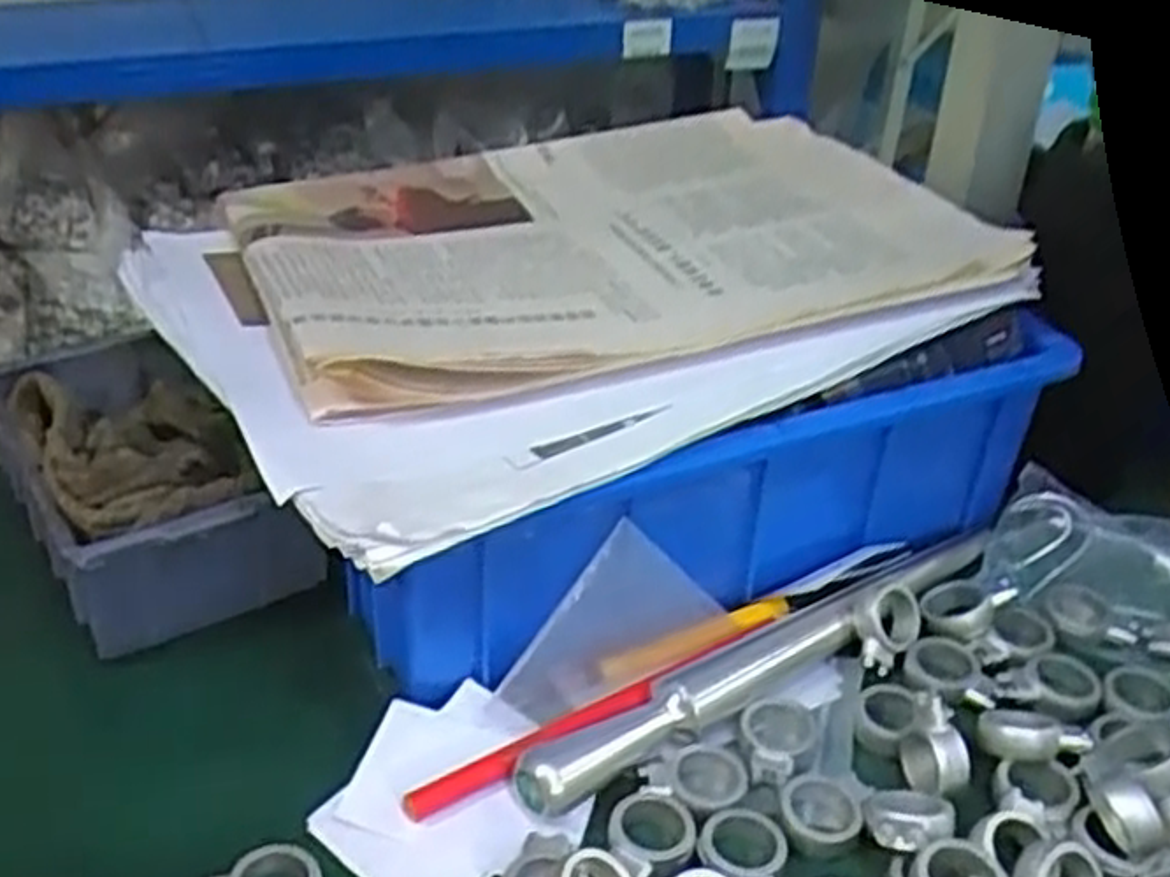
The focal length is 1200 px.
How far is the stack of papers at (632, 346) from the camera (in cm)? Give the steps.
Edges: (273, 503), (962, 207)
Actual size ≈ 29.6 cm
Size in pixels = √((962 − 273)² + (503 − 207)²) = 750 px
Depth = focal length × actual size / size in pixels = 1200 × 29.6 / 750 = 47.4 cm
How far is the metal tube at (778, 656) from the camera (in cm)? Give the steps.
Edges: (511, 779), (979, 553)
Actual size ≈ 17.9 cm
Size in pixels = √((979 − 511)² + (779 − 553)²) = 520 px
Depth = focal length × actual size / size in pixels = 1200 × 17.9 / 520 = 41.3 cm
